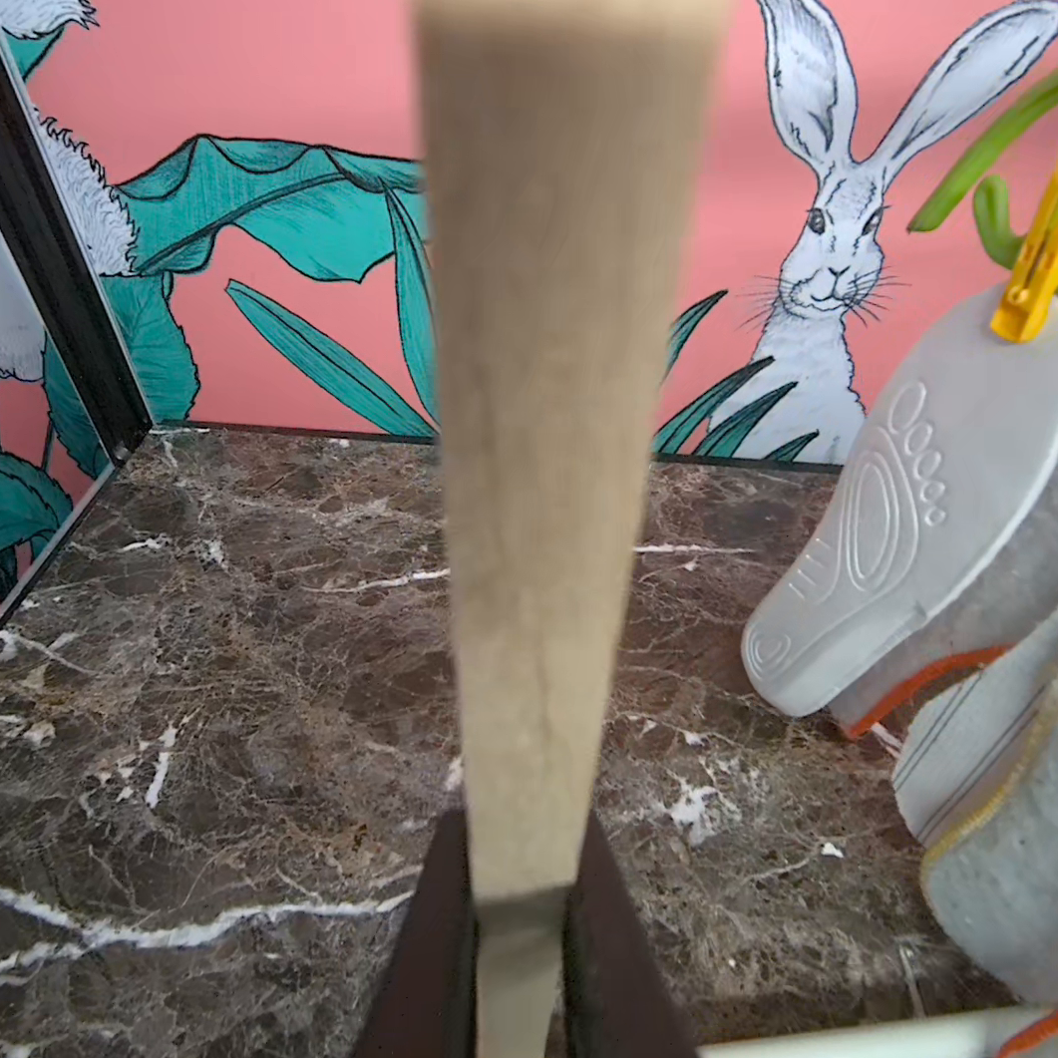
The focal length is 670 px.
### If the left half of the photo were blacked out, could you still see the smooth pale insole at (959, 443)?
Yes

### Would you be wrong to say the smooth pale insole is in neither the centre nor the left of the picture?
No

